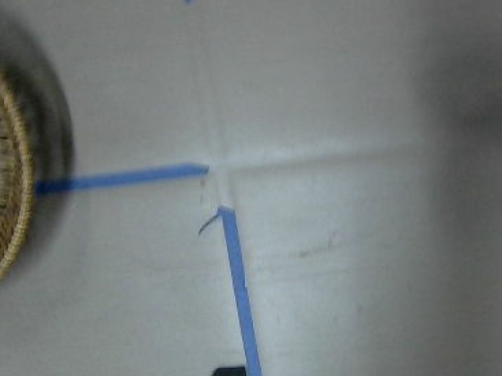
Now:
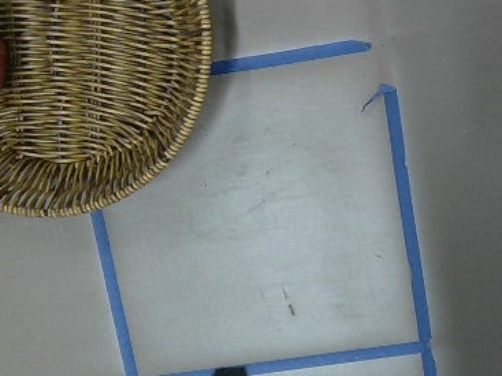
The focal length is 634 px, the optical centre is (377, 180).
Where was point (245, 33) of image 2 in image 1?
[83, 153]
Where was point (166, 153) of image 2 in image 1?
out of view
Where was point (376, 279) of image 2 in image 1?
out of view
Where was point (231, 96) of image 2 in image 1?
[71, 213]
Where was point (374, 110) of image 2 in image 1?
[212, 230]
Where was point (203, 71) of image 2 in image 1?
[26, 201]
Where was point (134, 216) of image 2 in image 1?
out of view
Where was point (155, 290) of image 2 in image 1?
out of view
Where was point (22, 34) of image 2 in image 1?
out of view
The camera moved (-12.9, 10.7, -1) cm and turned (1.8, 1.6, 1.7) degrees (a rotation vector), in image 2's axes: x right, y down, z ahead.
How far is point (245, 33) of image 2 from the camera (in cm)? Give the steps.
Same point in image 1: (83, 153)
Lens distortion: small
Corrected for the turn = (83, 153) rotated by (-1.8, -1.6, -1.7) degrees = (61, 182)
Shift in x = 61 - 245 = -184 px
Pixels from centre = 61 - 377 = -316 px
Depth = (focal length * move right - pixels from centre * move ahead) / shift = (634 * (-12.9) - (-316) * (-1)) / (-184) = (-8178.6 - 316) / (-184) = -8494.6 / (-184) = 46.2 cm
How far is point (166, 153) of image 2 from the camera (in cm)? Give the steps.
Same point in image 1: out of view, so can't triangulate
Depth by eye ≈ 43.5 cm
